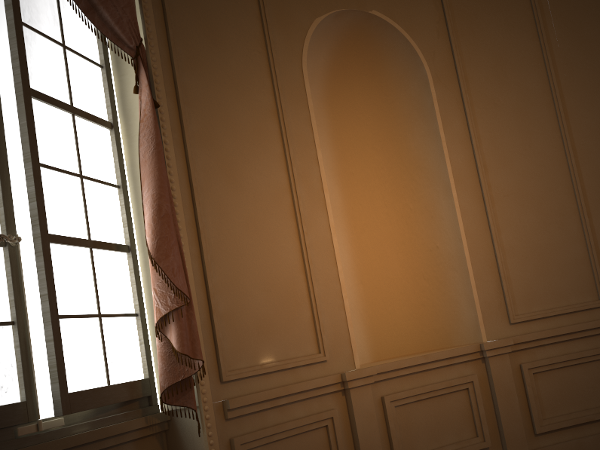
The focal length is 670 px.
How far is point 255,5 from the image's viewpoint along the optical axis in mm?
3996

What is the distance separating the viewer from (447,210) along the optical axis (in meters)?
4.37

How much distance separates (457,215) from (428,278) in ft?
1.58

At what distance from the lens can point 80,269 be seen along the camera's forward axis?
9.63ft

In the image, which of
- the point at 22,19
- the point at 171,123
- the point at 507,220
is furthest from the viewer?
the point at 507,220

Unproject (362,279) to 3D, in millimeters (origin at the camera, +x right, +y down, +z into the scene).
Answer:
(416, 363, 4446)

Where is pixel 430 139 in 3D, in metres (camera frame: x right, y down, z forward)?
(0.88, -0.58, 4.48)

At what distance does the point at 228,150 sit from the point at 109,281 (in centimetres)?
95

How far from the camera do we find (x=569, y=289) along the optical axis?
4306 mm

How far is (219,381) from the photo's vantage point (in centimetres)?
319

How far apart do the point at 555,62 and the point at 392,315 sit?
2113 mm

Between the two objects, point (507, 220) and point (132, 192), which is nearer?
point (132, 192)

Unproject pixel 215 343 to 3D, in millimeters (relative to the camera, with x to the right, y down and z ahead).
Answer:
(-399, 566, 3223)

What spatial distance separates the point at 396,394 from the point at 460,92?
207 centimetres

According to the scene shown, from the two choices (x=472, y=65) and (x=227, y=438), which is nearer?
(x=227, y=438)

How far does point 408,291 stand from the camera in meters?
4.49

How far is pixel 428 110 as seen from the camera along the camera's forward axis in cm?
448

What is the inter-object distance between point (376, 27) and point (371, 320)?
197 cm

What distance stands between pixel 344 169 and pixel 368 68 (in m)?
0.75

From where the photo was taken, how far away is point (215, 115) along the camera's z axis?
11.8 ft

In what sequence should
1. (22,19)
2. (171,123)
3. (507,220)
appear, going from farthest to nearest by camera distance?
(507,220) → (171,123) → (22,19)

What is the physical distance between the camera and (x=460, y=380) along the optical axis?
3995 mm
